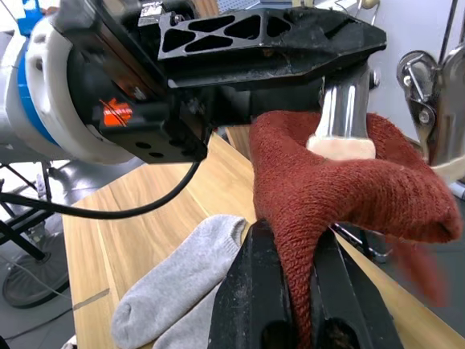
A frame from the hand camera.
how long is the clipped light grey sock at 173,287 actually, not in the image About 18.4 cm.
